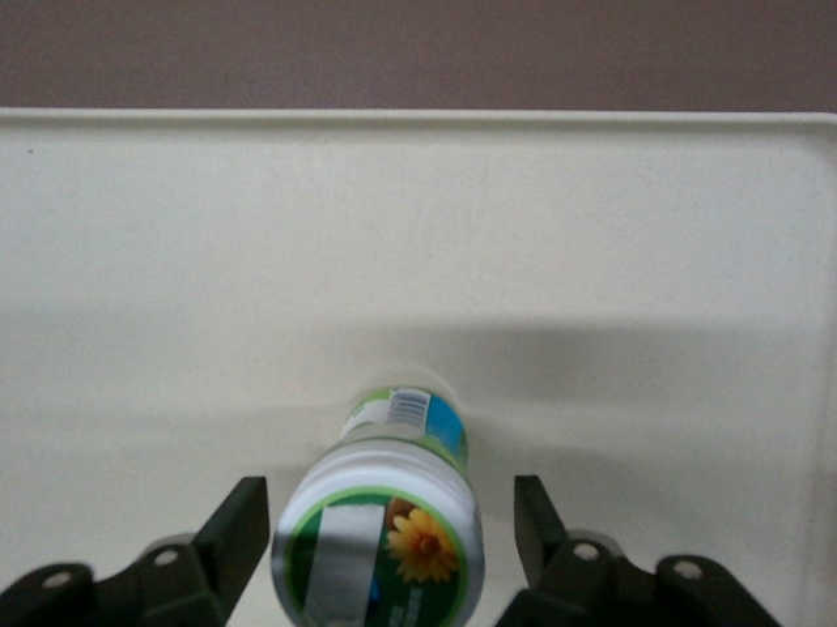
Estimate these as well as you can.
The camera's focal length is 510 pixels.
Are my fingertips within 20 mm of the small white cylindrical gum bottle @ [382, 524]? No
